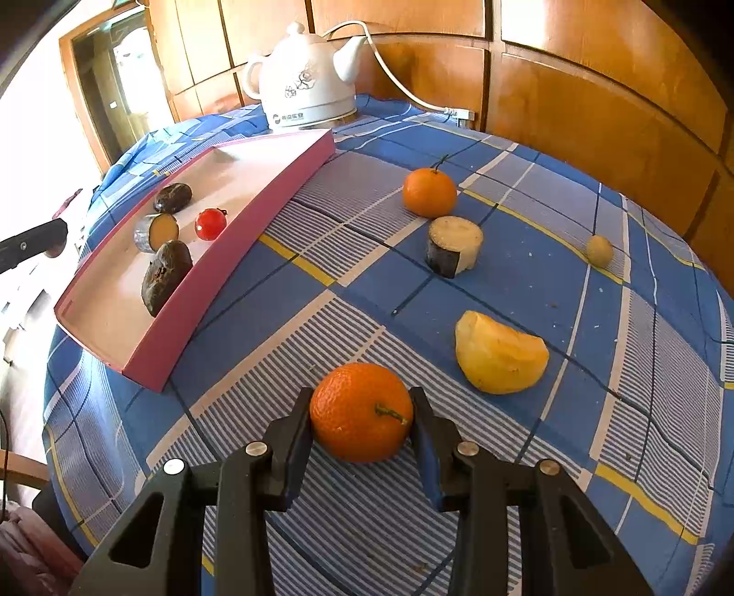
What's the z-distance of the yellow fruit wedge seen at (499,354) from the camera?
Answer:
108 mm.
Please determine whether the cut dark-skinned chunk seen at (453,246) is closer to the camera than the orange seen at (361,411). Answer yes or no.
Answer:
No.
the point at (591,216) vs the small yellowish ball seen at (599,250), which is further away
Answer:
The point at (591,216).
I need the actual distance from the point at (323,218) to the point at (408,446), not the on-screen one.
Answer:
169 mm.
Kindly provide the distance between the small yellowish ball seen at (599,250) and the cut dark-skinned chunk seen at (453,246).
Answer:
136 mm.
closest to cam between the point at (484,444) and the point at (257,279)?
Answer:
The point at (484,444).
Checking: how far is the yellow fruit wedge seen at (499,354) from the orange seen at (361,411)?
Answer:
63 mm.
In this picture, how far from the camera is the point at (408,446)?
Answer:
111 mm.
